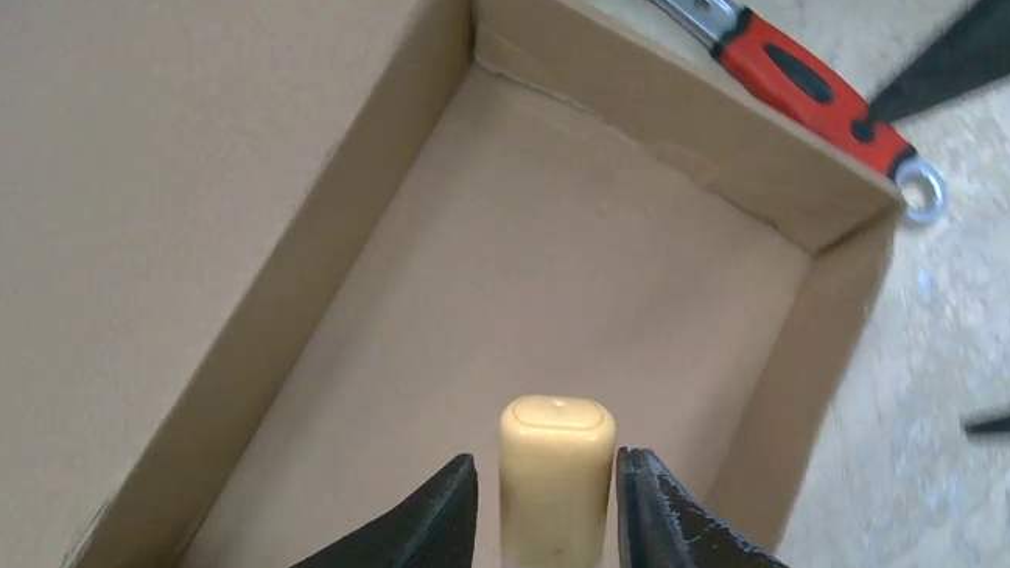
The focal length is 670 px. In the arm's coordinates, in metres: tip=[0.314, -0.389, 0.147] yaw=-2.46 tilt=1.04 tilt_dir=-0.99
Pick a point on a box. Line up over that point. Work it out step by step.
Box: pixel (336, 204)
Spot straight below the gripper: (556, 459)
Error right in the image ~ -0.068 m
Error up in the image ~ 0.091 m
Image right, in the arm's axes = (cos(yaw), sin(yaw)) = (cos(-2.46), sin(-2.46)) = (-0.777, -0.630)
Image up, in the arm's axes = (-sin(yaw), cos(yaw)) = (0.630, -0.777)
Move = error right * image right + error up * image up = -0.068 * (-0.777, -0.630) + 0.091 * (0.630, -0.777) = (0.110, -0.028) m
New position = tip + move = (0.314, -0.389) + (0.110, -0.028) = (0.424, -0.417) m
Length of the move = sqrt(0.110**2 + (-0.028)**2) = 0.114 m
Lined up before moving (within 0.02 m)? 0.114 >= 0.02, so no
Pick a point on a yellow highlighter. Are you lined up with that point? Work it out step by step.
Yellow highlighter: pixel (556, 430)
Spot straight below the gripper: (556, 459)
Error right in the image ~ -0.003 m
Error up in the image ~ 0.005 m
Image right, in the arm's axes = (cos(yaw), sin(yaw)) = (cos(-2.46), sin(-2.46)) = (-0.777, -0.630)
Image up, in the arm's axes = (-sin(yaw), cos(yaw)) = (0.630, -0.777)
Move = error right * image right + error up * image up = -0.003 * (-0.777, -0.630) + 0.005 * (0.630, -0.777) = (0.005, -0.002) m
New position = tip + move = (0.314, -0.389) + (0.005, -0.002) = (0.319, -0.391) m
Length of the move = sqrt(0.005**2 + (-0.002)**2) = 0.005 m
Lined up (within 0.02 m)? 0.005 < 0.02, so yes
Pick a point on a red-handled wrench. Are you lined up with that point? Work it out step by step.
Red-handled wrench: pixel (782, 72)
Spot straight below the gripper: (556, 459)
Error right in the image ~ 0.118 m
Error up in the image ~ 0.180 m
Image right, in the arm's axes = (cos(yaw), sin(yaw)) = (cos(-2.46), sin(-2.46)) = (-0.777, -0.630)
Image up, in the arm's axes = (-sin(yaw), cos(yaw)) = (0.630, -0.777)
Move = error right * image right + error up * image up = 0.118 * (-0.777, -0.630) + 0.180 * (0.630, -0.777) = (0.022, -0.214) m
New position = tip + move = (0.314, -0.389) + (0.022, -0.214) = (0.336, -0.603) m
Length of the move = sqrt(0.022**2 + (-0.214)**2) = 0.215 m
Lined up (within 0.02 m)? 0.215 >= 0.02, so no
